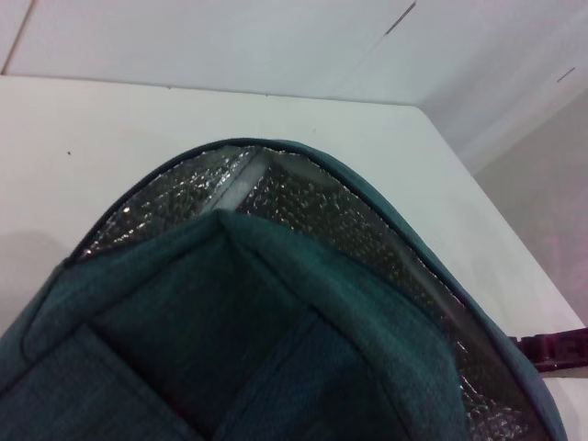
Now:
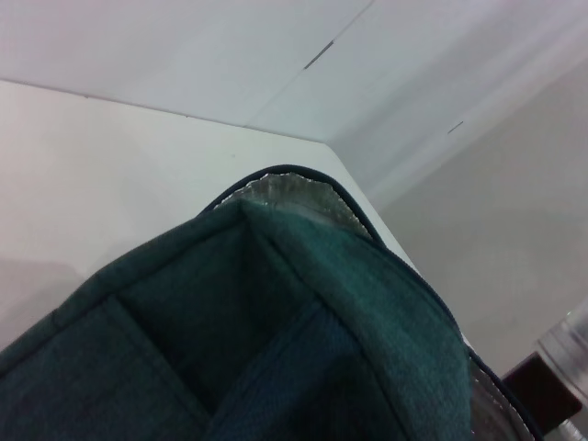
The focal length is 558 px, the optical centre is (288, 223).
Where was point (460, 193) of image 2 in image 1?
[574, 146]
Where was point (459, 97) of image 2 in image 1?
[567, 44]
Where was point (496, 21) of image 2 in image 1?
out of view
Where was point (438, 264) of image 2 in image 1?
[550, 223]
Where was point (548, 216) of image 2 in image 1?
out of view
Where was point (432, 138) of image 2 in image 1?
[538, 89]
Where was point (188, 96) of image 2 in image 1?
[265, 75]
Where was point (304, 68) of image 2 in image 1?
[384, 33]
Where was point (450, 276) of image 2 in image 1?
[564, 236]
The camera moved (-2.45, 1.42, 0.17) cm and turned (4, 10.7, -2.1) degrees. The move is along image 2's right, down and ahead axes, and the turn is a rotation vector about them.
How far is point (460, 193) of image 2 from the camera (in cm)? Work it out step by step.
Same point in image 1: (574, 146)
Lens distortion: small
Without the rotation = (574, 146) rotated by (-4, -10.7, 2.1) degrees = (453, 197)
Parallax in x = 453 - 460 = -7 px, too small to triangulate
Estimated depth ~ 156.4 cm
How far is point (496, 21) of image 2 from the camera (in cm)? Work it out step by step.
Same point in image 1: out of view, so can't triangulate
Estimated depth ~ 81.1 cm
